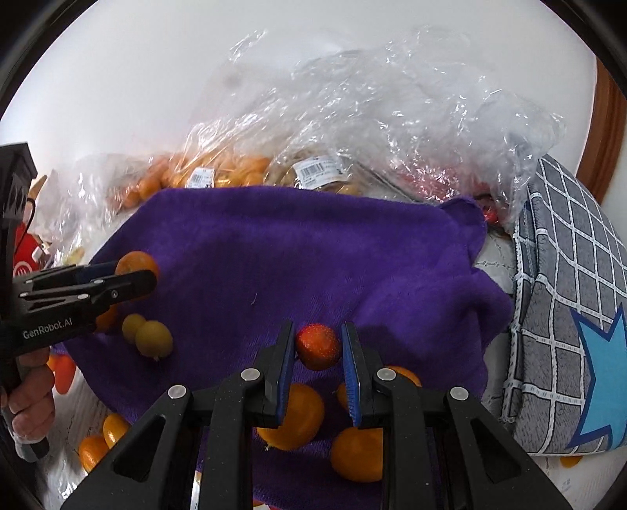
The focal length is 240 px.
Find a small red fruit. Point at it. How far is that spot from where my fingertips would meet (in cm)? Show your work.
Where the fingertips would meet: at (319, 332), depth ≈ 12.9 cm
Small red fruit: at (318, 346), depth ≈ 10.7 cm
Forward = object depth − fingertip depth = 10.7 − 12.9 = -2.2 cm
Right of the fingertips ≈ -0.1 cm
Down from the fingertips ≈ 0.0 cm
Total distance = √(forward² + right² + down²) = √((-2.2)² + (-0.1)² + 0.0²) = 2.2 cm
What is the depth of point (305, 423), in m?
0.091
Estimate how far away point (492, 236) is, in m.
0.208
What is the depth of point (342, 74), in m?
0.225
